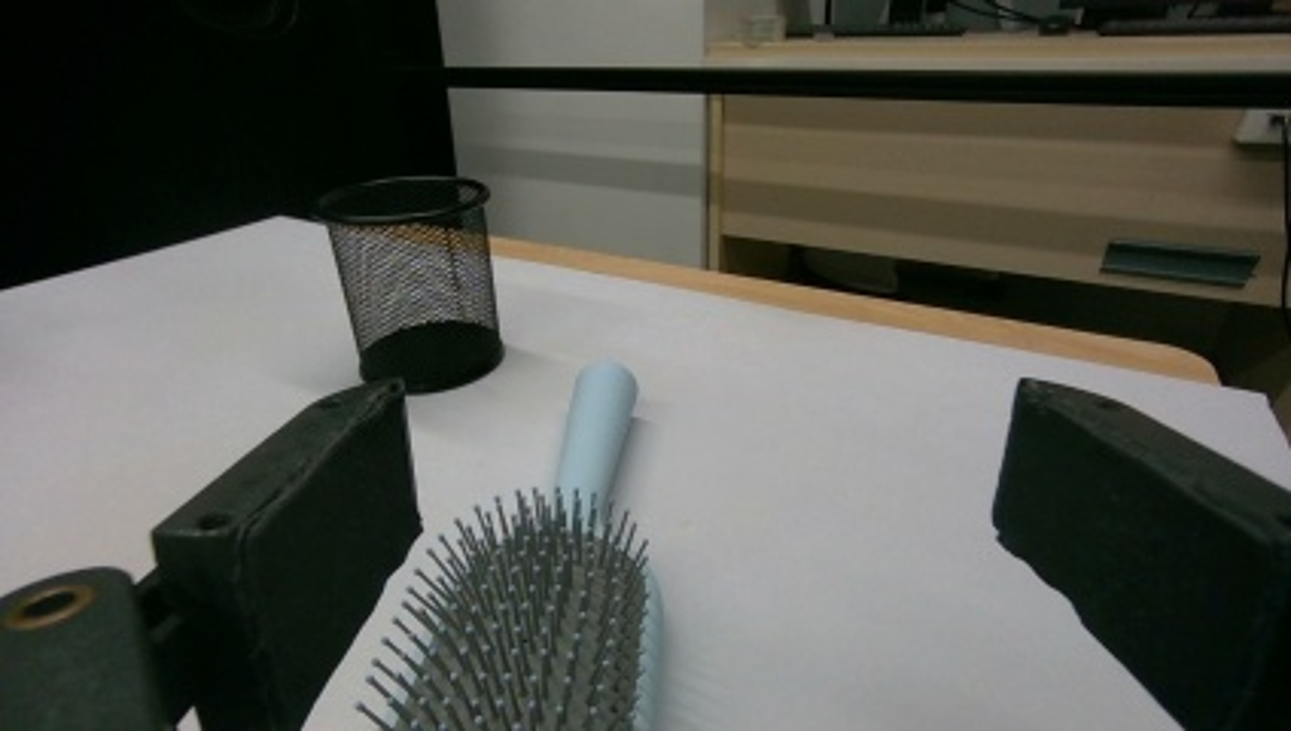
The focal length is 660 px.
Operator: Suppose someone mistakenly exchanged the positions of the cup and the pale blue handle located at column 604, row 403. Would the pale blue handle end up on the right or left of the cup from this camera's view?
Robot: left
Operator: If the photo were rotated 180 degrees, which side would the cup end up on, right or left?
Robot: right
Operator: If the robot collected items in top-down order as shown in the photo, which of the pale blue handle or the cup would be collected earlier?
Robot: the cup
